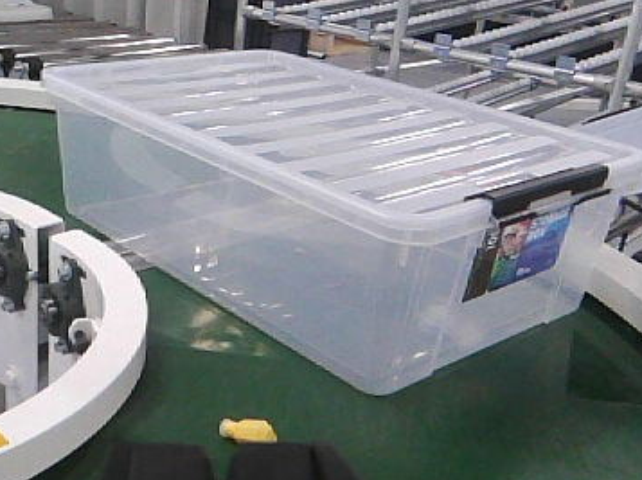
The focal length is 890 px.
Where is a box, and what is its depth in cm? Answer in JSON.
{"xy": [385, 223], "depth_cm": 66.1}
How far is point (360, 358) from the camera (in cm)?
74.1
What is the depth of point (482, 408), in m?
0.741
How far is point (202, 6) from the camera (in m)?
2.487
